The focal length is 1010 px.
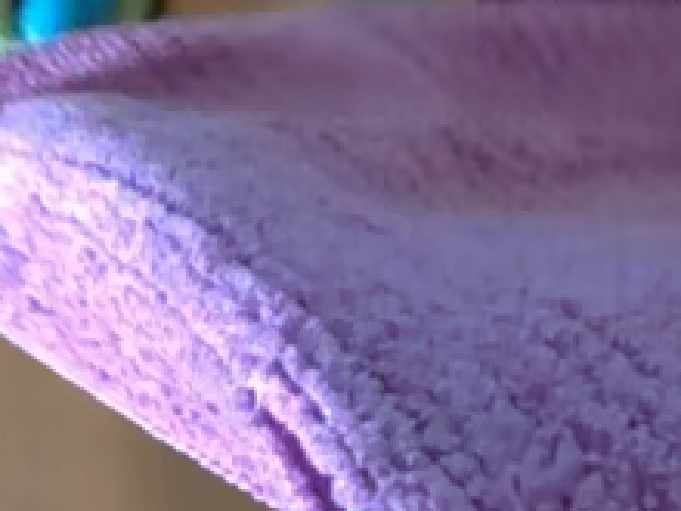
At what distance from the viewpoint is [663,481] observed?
0.304 feet

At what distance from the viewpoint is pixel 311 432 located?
89 millimetres

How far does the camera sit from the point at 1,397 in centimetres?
61.7

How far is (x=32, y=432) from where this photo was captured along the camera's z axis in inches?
22.89

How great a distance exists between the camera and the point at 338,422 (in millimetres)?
89

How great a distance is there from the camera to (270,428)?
94mm

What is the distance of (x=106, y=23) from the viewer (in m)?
0.526
